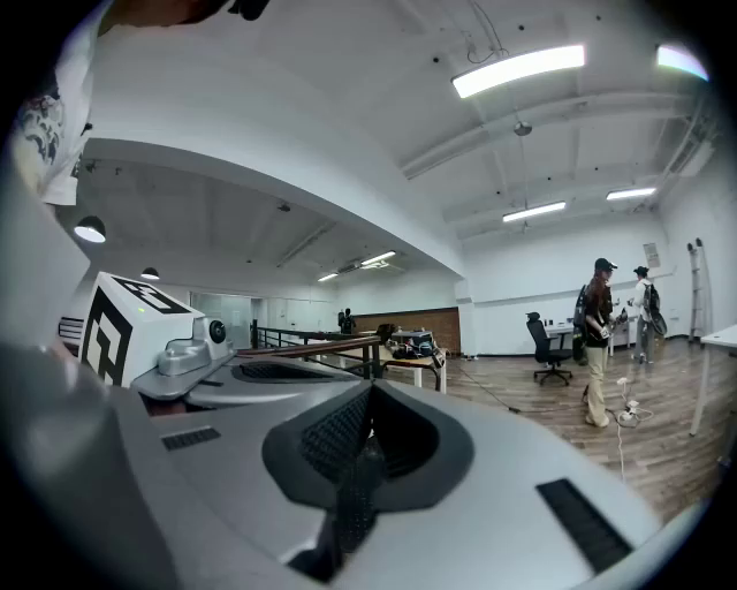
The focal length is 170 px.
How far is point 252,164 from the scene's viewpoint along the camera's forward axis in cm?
85.4

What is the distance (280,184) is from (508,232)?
4778 millimetres

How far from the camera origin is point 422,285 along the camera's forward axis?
5.410 metres

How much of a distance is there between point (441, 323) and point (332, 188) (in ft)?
15.503

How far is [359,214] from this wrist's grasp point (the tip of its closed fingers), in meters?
1.659

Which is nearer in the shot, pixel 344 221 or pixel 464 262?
pixel 344 221

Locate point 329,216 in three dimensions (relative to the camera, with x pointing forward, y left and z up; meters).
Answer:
(1.516, 0.393, 0.737)

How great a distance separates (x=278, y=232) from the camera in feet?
13.406

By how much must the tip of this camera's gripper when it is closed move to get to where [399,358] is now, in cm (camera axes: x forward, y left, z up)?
(165.3, -29.7, -63.4)

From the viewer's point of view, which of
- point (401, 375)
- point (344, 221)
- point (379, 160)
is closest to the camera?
point (344, 221)

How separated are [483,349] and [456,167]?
14.205ft

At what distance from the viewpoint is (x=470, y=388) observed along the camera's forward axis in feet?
7.644

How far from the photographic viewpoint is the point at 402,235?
2.089 metres

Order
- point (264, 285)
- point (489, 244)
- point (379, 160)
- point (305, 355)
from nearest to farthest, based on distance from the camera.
1. point (305, 355)
2. point (379, 160)
3. point (489, 244)
4. point (264, 285)

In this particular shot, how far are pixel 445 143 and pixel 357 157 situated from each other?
1299 mm

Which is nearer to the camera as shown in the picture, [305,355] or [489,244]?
[305,355]

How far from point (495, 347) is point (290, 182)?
17.229 ft

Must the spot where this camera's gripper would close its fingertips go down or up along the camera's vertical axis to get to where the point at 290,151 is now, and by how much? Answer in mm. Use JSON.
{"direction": "up", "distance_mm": 1180}

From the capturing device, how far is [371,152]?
6.062 feet

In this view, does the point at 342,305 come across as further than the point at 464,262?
Yes

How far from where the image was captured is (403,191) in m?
2.307

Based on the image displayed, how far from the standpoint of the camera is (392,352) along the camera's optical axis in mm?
2050

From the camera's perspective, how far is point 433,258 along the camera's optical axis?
111.38 inches

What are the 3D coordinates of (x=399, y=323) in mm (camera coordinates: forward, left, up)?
(5950, -956, -1010)

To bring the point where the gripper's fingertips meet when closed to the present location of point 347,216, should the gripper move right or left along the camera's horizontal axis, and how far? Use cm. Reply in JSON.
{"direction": "left", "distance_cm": 22.4}

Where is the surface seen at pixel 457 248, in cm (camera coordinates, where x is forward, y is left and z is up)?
(414.5, -223.8, 120.1)

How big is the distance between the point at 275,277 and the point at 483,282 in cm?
678.3
